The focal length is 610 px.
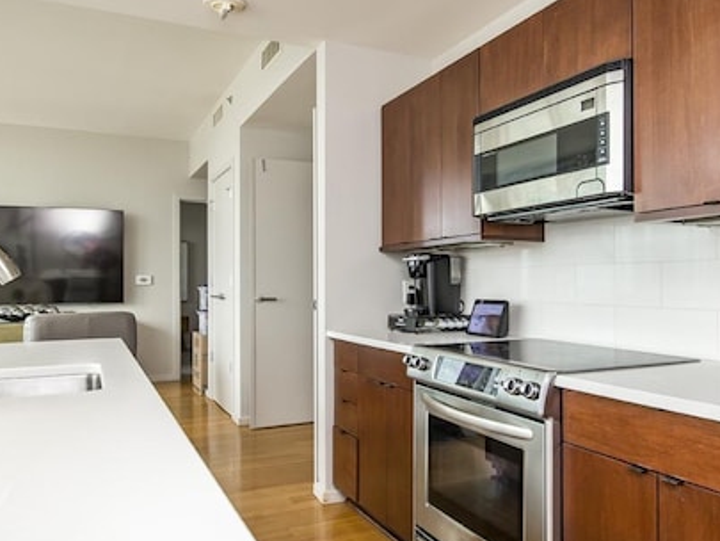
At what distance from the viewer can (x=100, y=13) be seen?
3.63 metres

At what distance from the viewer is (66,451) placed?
1.02 m

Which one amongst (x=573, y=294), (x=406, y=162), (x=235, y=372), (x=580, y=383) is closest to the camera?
(x=580, y=383)

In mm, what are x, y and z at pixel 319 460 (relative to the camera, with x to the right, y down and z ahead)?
(-215, 1010, 3255)

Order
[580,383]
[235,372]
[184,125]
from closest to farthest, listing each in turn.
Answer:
[580,383] < [235,372] < [184,125]

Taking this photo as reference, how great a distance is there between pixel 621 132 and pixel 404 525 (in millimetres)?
1727

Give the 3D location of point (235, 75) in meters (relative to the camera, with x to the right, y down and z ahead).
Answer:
(-0.95, -1.50, 4.76)

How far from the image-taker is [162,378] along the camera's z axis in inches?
266

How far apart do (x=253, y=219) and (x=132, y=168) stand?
260 centimetres

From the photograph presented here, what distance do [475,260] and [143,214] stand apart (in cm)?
464

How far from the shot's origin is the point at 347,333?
3.00 metres

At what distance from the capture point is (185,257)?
869 cm

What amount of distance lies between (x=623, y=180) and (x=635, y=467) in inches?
32.9

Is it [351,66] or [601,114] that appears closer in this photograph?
[601,114]

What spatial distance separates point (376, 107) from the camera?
3335 mm

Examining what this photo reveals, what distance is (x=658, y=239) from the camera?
6.94ft

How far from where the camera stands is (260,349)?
4729mm

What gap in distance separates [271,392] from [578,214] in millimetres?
3108

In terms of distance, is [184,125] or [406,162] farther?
[184,125]

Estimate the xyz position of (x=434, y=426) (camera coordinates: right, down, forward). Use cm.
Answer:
(28, 57, 222)

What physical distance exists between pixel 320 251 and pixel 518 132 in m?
1.32

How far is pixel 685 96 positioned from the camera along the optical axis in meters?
1.64

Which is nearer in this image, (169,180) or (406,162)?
(406,162)
